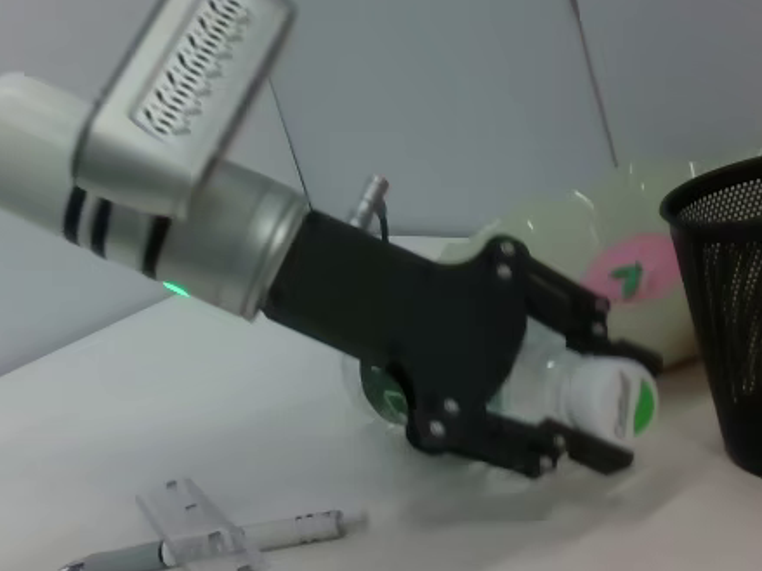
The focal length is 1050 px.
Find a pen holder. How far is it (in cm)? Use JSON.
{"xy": [748, 320], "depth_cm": 37.5}
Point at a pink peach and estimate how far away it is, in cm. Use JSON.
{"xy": [629, 271], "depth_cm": 50.0}
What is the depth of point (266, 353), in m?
0.73
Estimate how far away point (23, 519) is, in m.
0.58
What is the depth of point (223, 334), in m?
0.80
